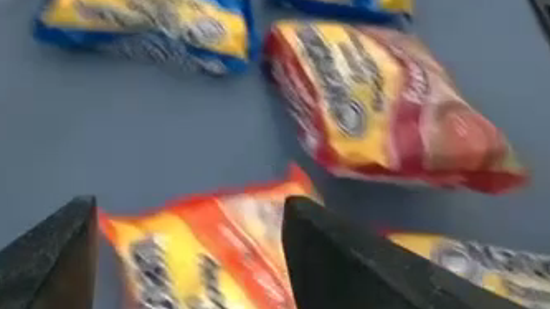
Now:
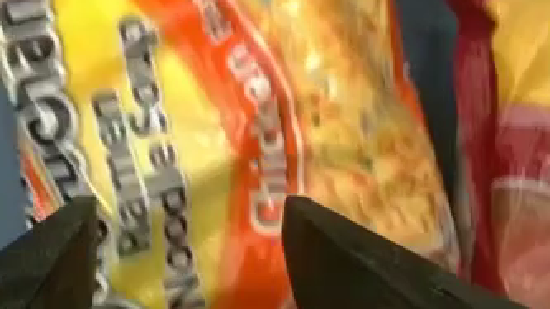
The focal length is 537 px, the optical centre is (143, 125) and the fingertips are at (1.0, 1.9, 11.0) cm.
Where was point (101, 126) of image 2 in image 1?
out of view
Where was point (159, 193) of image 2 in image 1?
out of view
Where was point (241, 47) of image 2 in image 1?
[263, 270]
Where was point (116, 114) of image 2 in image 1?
out of view
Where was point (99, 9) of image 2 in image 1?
[186, 251]
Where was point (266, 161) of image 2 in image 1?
out of view
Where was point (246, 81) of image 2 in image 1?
[269, 290]
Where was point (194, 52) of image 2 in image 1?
[238, 273]
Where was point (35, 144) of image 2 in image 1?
out of view
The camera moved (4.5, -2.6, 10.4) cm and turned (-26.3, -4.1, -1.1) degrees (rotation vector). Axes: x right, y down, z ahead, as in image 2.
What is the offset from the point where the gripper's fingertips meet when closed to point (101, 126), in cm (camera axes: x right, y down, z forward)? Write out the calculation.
Match in image 1: out of view, so can't triangulate
Depth ~ 12.0 cm
Right of the camera = (x - centre x) * depth / focal length = (101 - 143) * 12.0 / 537 = -0.9 cm
Down from the camera = (y - centre y) * depth / focal length = (126 - 125) * 12.0 / 537 = 0.0 cm
From the fingertips = (right, down, depth) - fingertips = (-0.9, 0.0, 12.0) - (1.0, 1.9, 11.0) = (-1.9, -1.9, 1.0) cm
Between the fingers? no
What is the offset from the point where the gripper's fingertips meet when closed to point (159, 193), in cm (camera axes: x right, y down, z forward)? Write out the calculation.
Match in image 1: out of view, so can't triangulate
Depth ~ 11.9 cm
Right of the camera = (x - centre x) * depth / focal length = (159 - 143) * 11.9 / 537 = 0.4 cm
Down from the camera = (y - centre y) * depth / focal length = (193 - 125) * 11.9 / 537 = 1.5 cm
From the fingertips = (right, down, depth) - fingertips = (0.4, 1.5, 11.9) - (1.0, 1.9, 11.0) = (-0.6, -0.4, 0.9) cm
Between the fingers? maybe
